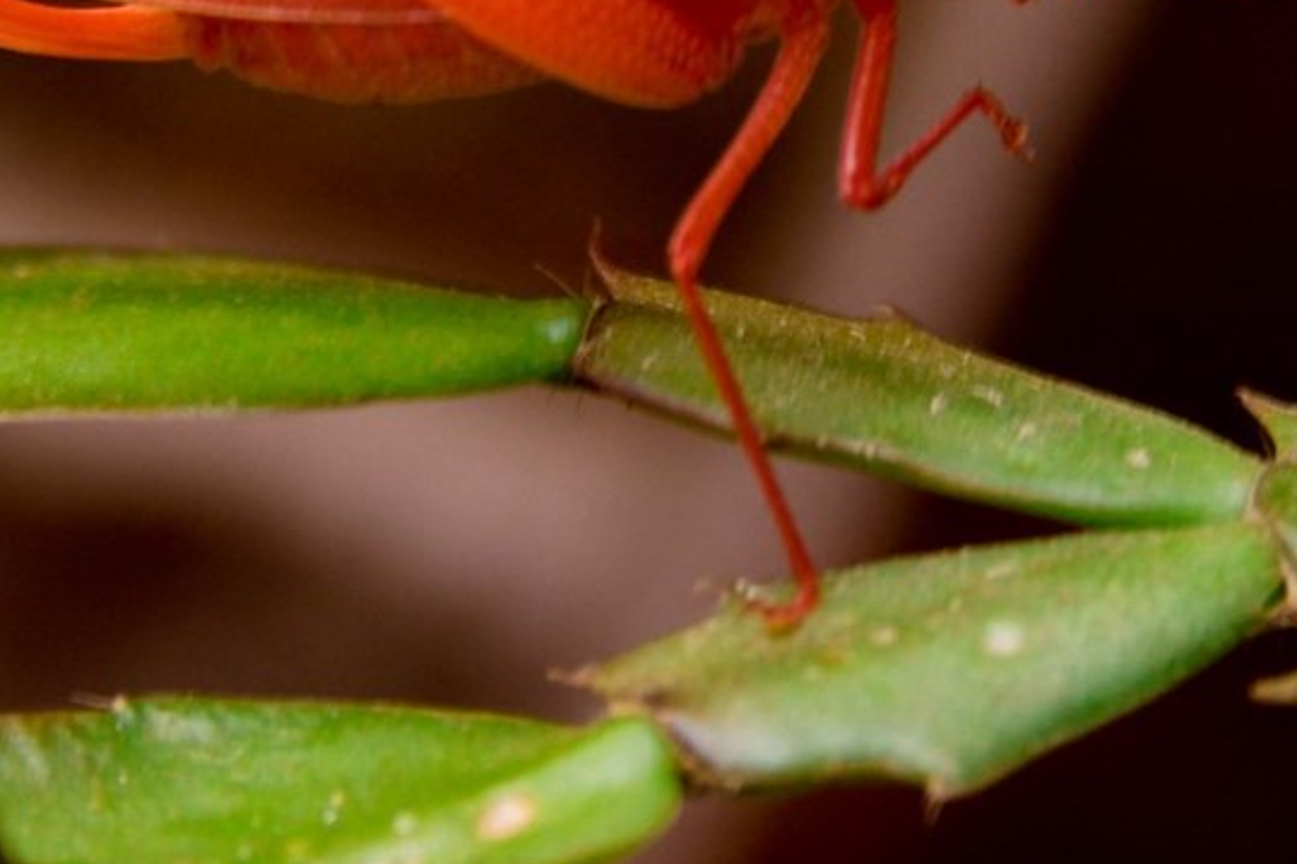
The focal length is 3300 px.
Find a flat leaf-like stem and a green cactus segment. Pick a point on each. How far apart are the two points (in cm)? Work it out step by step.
Flat leaf-like stem: pixel (123, 335), depth ≈ 12.9 cm
Green cactus segment: pixel (951, 658), depth ≈ 11.6 cm
Gap in the image plane ≈ 3.2 cm
Depth gap = 12.9 - 11.6 = 1.3 cm
Straight-line distance = sqrt(gap in the image plane^2 + depth gap^2) = sqrt(3.2^2 + 1.3^2) = 3.5 cm
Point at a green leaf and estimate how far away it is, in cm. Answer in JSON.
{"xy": [128, 836], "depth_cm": 11.6}
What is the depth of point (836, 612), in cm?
12.1
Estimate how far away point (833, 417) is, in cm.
12.7
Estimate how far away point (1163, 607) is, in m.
0.117
